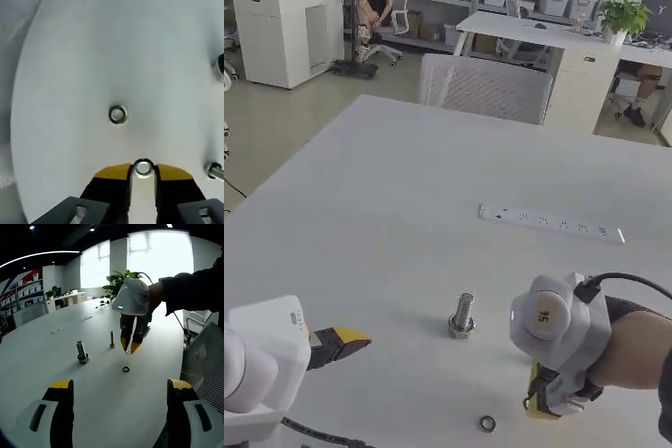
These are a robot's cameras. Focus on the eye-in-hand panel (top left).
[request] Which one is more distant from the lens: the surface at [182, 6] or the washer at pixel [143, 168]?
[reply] The surface at [182, 6]
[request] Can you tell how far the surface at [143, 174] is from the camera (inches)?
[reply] 4.8 in
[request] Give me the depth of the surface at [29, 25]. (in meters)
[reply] 0.195 m
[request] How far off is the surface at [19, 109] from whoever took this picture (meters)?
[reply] 0.174 m
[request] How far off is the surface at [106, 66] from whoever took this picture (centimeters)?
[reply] 16.0 cm
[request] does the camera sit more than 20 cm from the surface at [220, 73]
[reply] Nope
